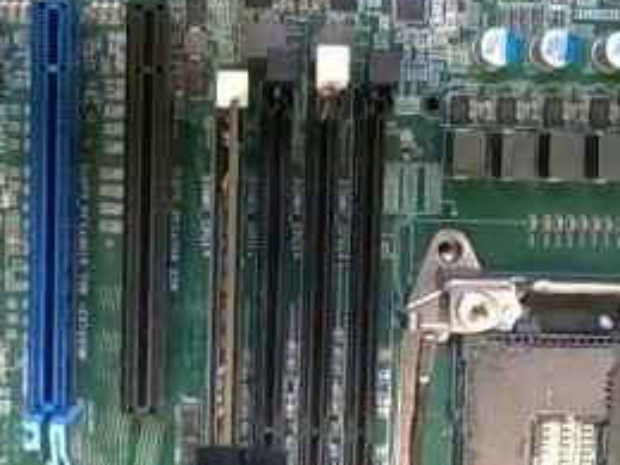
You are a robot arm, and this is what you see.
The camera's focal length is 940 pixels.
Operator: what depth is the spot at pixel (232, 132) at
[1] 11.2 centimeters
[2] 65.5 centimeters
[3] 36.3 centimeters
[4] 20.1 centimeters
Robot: [4] 20.1 centimeters
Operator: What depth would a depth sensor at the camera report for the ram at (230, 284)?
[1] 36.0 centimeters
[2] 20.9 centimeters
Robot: [2] 20.9 centimeters
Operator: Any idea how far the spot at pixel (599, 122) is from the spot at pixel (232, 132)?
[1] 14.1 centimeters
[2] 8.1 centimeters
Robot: [2] 8.1 centimeters
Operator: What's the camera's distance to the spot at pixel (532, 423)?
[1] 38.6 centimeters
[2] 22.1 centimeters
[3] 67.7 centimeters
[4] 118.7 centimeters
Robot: [2] 22.1 centimeters
